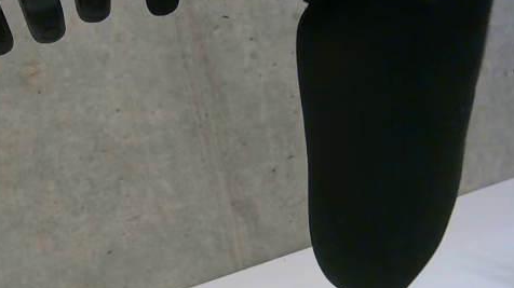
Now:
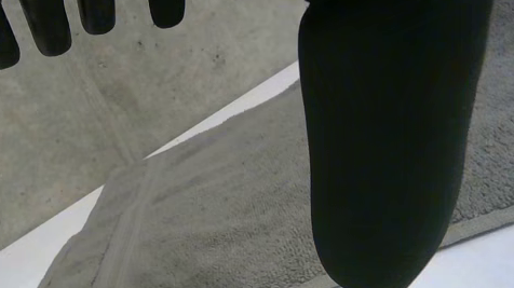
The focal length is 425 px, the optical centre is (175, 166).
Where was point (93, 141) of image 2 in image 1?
[214, 242]
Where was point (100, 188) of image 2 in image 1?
[210, 283]
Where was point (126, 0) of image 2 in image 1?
[272, 134]
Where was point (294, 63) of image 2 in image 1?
hidden
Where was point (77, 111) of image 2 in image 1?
[208, 215]
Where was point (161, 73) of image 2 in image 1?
[285, 198]
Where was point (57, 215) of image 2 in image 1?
out of view
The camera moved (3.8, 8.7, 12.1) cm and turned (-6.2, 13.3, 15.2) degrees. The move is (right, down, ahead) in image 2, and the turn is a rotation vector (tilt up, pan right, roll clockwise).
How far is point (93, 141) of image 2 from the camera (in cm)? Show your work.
Same point in image 1: (214, 242)
Lens distortion: small
With the camera's turn undone = (214, 242) rotated by (6.2, -13.3, -15.2) degrees = (128, 196)
Parallax in y = 196 - 141 = 55 px
Pixels from centre = 196 - 166 = 30 px
Depth = (focal length × move down - pixels from centre × move ahead) / parallax = (425 × 8.7 - 30 × 12.1) / 55 = (3697.5 - 363) / 55 = 3334.5 / 55 = 60.6 cm
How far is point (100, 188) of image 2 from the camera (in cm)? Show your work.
Same point in image 1: (210, 283)
Lens distortion: small
With the camera's turn undone = (210, 283) rotated by (6.2, -13.3, -15.2) degrees = (135, 235)
Parallax in y = 235 - 188 = 47 px
Pixels from centre = 235 - 166 = 69 px
Depth = (focal length × move down - pixels from centre × move ahead) / parallax = (425 × 8.7 - 69 × 12.1) / 47 = (3697.5 - 834.9) / 47 = 2862.6 / 47 = 60.9 cm
